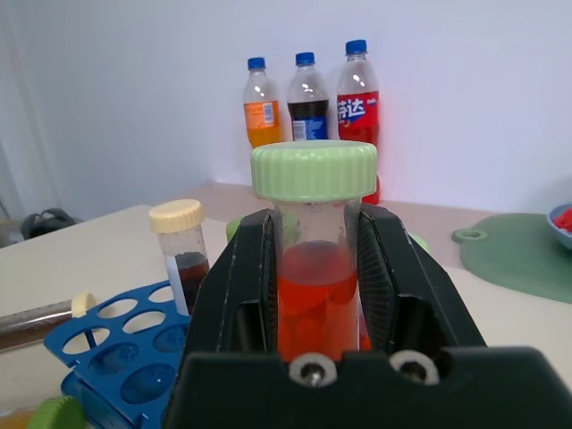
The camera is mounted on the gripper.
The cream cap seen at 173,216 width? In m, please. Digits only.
0.033
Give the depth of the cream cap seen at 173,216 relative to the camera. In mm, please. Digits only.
215
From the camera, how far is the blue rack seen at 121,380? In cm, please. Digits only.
18.2
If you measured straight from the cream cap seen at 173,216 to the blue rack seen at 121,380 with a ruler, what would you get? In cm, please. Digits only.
9.3
